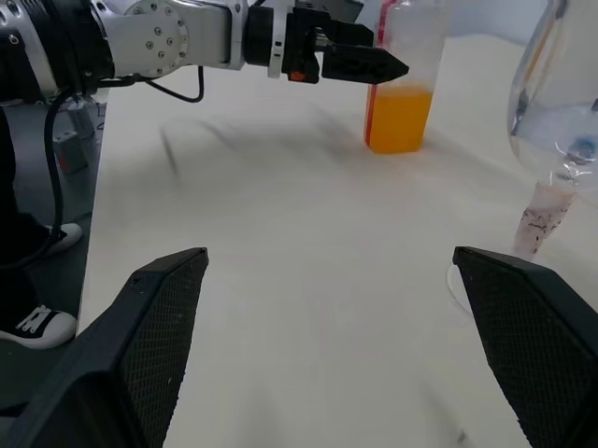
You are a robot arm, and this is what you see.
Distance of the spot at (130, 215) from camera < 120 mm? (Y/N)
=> N.
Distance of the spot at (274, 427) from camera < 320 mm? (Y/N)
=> Y.
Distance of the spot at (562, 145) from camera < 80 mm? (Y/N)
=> N.
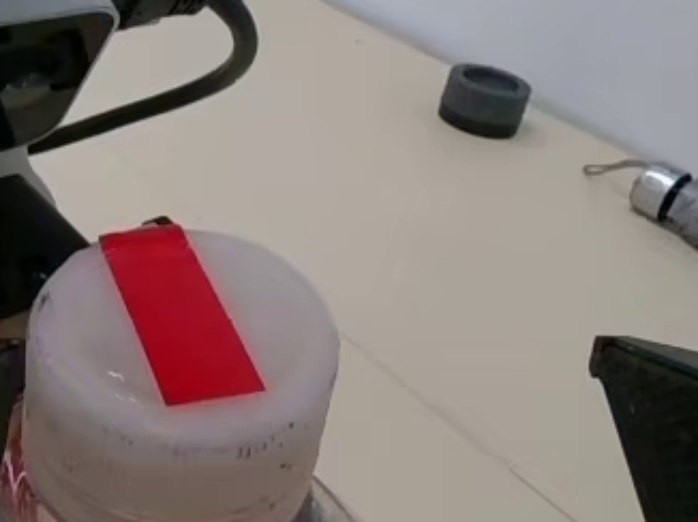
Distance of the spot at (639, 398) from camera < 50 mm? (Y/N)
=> N.
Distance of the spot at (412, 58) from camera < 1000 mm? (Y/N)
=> Y.
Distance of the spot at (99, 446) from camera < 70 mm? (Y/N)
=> N.
